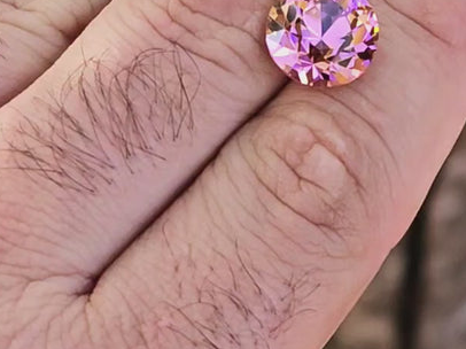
depth from camera for the pink gemstone near 323,33
Measure in inches. Digits only. 8.7
